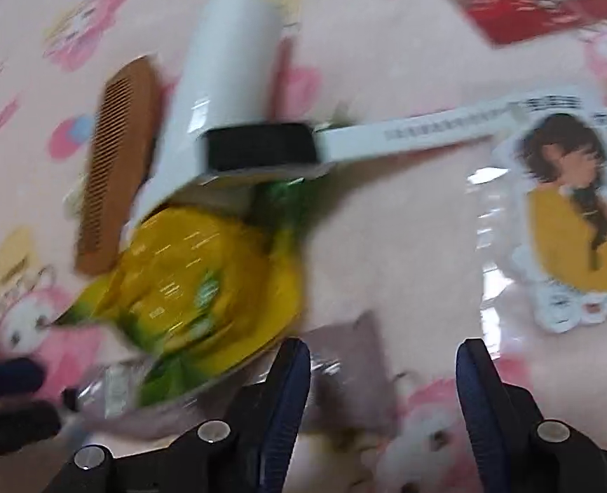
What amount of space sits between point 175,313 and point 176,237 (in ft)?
0.083

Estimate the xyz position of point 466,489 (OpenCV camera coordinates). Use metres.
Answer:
(0.048, 0.078, 0.114)

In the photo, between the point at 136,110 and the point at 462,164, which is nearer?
the point at 462,164

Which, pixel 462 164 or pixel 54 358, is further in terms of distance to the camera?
pixel 54 358

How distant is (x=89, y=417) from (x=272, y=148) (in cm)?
14.0

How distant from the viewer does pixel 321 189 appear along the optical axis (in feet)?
0.539

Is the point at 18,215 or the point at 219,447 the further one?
the point at 18,215

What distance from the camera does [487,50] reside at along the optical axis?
0.519 ft

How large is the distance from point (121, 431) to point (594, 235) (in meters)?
0.196

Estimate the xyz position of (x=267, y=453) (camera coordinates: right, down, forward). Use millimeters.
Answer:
(-8, 40, 76)

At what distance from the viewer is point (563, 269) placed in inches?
4.83

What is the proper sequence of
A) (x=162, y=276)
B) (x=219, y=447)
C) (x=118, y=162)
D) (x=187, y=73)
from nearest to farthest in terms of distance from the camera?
(x=219, y=447) → (x=162, y=276) → (x=187, y=73) → (x=118, y=162)

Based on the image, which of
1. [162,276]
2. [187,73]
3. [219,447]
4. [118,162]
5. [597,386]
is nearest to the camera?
[219,447]

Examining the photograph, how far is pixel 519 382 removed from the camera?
119 mm

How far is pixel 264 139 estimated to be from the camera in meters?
0.144

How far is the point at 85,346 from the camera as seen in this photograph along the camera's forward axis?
17.7cm

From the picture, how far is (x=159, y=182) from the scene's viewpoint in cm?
15.2

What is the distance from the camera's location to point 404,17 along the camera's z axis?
0.177m

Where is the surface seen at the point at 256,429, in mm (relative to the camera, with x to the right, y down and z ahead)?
(-10, 36, 81)

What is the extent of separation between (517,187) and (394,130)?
5.0 cm

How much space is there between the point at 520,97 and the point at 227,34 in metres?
0.121

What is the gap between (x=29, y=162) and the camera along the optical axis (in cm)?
22.4

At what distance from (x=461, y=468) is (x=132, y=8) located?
30.5 cm
